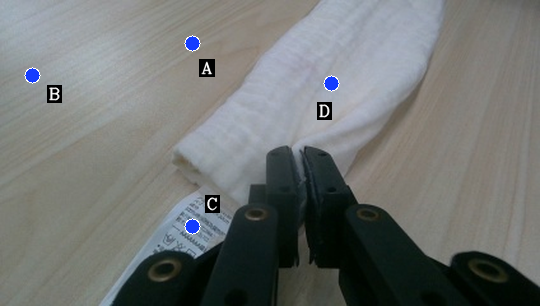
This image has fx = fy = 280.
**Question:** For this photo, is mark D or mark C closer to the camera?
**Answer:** Mark C sits closer.

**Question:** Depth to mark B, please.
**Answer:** That's 14.9 cm.

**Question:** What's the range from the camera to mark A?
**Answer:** That's 17.0 cm.

